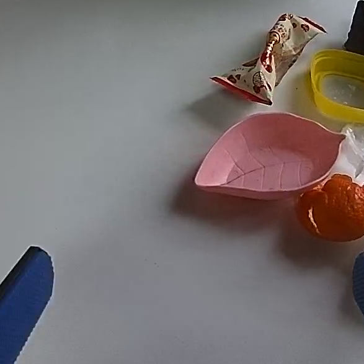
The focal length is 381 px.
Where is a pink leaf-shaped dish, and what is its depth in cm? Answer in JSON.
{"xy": [266, 161], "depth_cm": 24.1}
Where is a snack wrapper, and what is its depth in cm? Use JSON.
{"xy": [269, 59], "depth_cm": 26.9}
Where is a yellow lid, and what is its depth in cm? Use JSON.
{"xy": [353, 87], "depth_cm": 30.3}
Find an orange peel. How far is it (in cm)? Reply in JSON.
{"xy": [340, 209], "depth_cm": 20.1}
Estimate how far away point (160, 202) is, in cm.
23.5
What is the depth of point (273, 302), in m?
0.201
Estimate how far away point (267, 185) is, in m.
0.230
